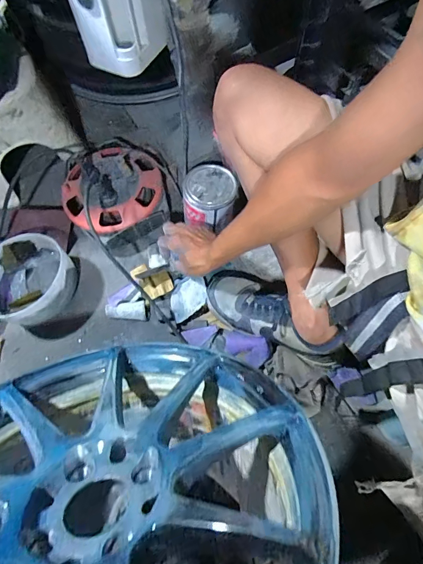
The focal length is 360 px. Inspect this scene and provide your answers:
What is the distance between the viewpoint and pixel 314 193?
1.234 ft

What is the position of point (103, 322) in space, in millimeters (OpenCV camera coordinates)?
(-207, 70, 733)

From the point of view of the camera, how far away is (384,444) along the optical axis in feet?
2.118

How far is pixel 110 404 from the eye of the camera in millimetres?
471

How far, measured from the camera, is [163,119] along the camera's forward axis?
892mm

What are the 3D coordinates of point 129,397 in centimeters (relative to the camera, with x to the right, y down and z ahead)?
(-11.7, 16.0, 56.5)

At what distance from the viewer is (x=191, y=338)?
0.686m

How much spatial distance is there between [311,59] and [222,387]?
1.972 ft

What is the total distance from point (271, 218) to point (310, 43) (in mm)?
415

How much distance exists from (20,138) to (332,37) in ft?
2.058

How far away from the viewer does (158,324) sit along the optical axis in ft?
2.335

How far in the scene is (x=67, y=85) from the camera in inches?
33.91

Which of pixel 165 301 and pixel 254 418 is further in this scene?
pixel 165 301

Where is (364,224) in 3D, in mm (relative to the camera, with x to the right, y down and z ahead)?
(184, -71, 421)

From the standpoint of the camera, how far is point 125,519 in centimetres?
37.3

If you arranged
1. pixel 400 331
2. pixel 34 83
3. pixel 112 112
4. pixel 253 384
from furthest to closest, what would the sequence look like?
pixel 112 112, pixel 34 83, pixel 253 384, pixel 400 331

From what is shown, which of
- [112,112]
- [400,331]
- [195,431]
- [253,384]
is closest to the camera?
[400,331]

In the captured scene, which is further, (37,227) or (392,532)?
(37,227)

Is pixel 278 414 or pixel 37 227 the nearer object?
pixel 278 414

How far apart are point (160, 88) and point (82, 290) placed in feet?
1.732

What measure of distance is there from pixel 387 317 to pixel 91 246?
1.931ft

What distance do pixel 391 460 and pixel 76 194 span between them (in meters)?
0.748

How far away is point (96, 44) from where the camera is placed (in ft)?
1.638
